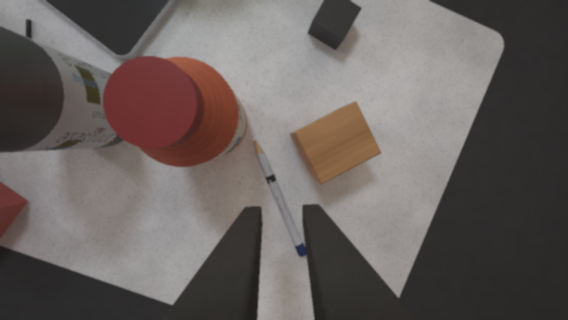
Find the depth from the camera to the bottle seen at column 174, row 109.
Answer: Roughly 10.4 centimeters
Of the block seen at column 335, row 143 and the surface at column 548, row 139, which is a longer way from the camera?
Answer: The surface at column 548, row 139
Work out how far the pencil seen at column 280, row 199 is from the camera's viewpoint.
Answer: Roughly 22.8 centimeters
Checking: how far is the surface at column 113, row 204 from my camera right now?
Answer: Roughly 22.8 centimeters
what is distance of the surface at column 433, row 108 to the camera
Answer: Roughly 23.7 centimeters
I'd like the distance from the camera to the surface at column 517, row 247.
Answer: Roughly 24.9 centimeters
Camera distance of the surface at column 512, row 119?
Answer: Roughly 24.2 centimeters
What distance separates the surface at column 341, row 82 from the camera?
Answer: Roughly 23.2 centimeters
